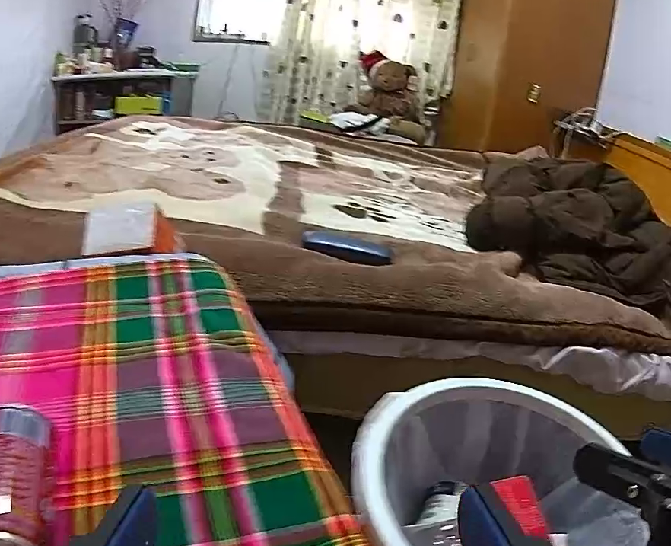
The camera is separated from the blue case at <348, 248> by 76 cm.
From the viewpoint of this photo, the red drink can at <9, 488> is 16 cm away.
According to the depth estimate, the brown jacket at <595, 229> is 85 cm from the camera.
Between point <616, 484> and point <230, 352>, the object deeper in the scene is point <230, 352>.
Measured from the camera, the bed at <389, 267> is 69 cm away.
